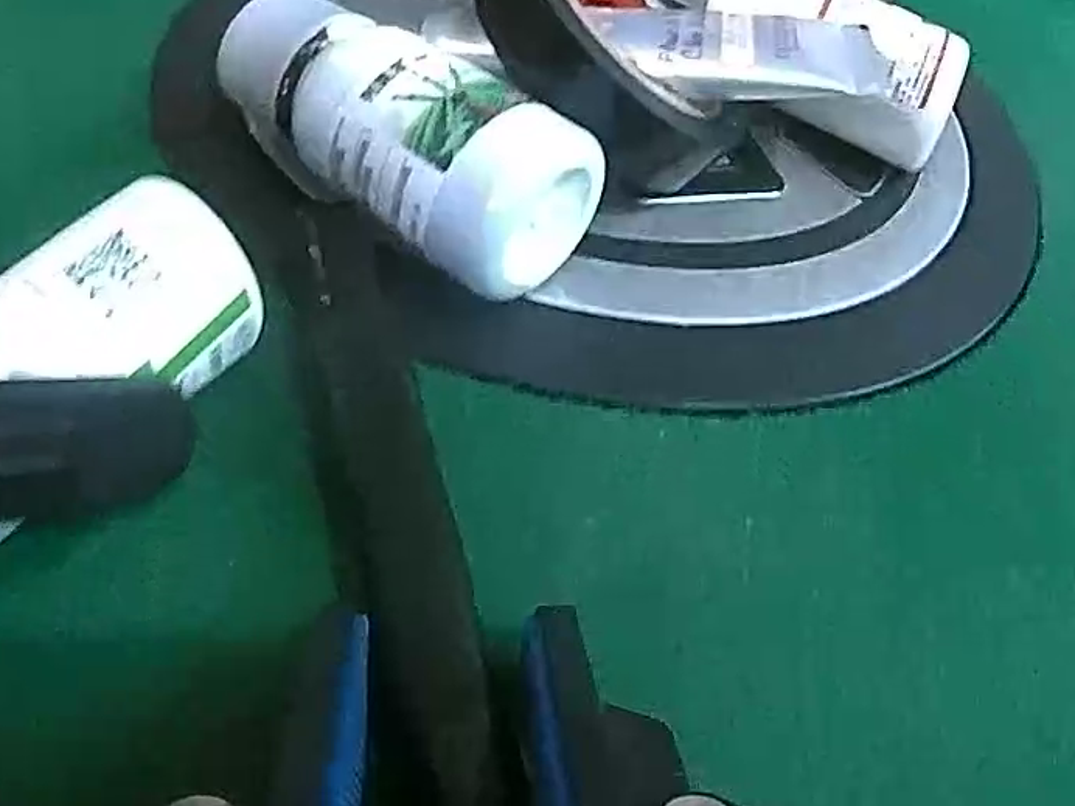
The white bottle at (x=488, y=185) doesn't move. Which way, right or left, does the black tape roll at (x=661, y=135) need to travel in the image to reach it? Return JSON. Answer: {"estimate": "left"}
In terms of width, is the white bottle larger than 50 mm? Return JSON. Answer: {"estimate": false}
